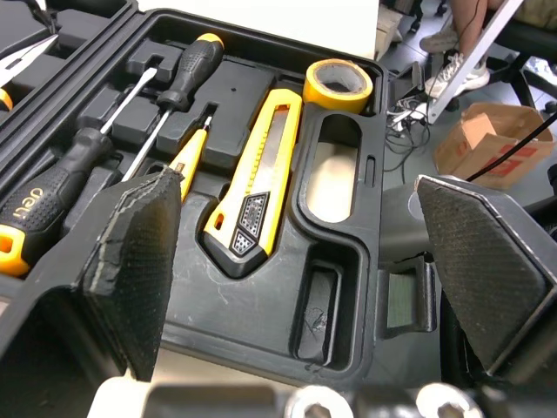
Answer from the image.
Operator: Looking at this photo, is the spot at (497, 368) or the yellow utility knife @ (261, 188) farther from where the picture was taken?
Robot: The yellow utility knife @ (261, 188).
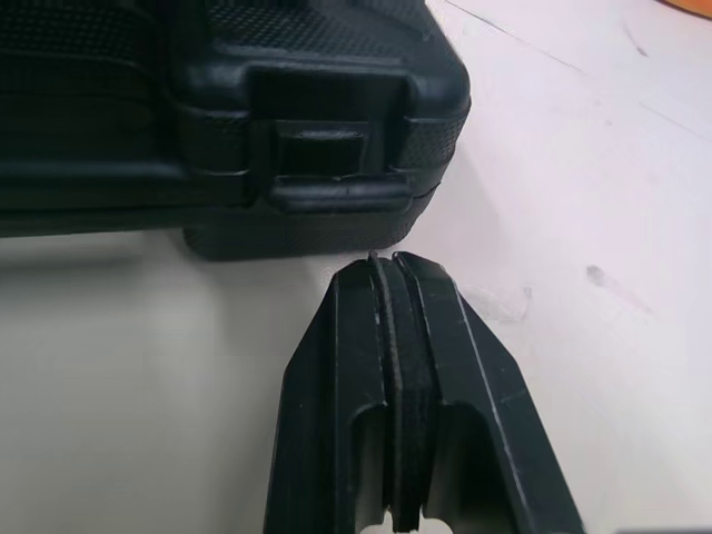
Operator: Looking at this photo, is the latch @ (335, 167) or the spot at (527, 346) farther from where the picture was taken?
Robot: The spot at (527, 346).
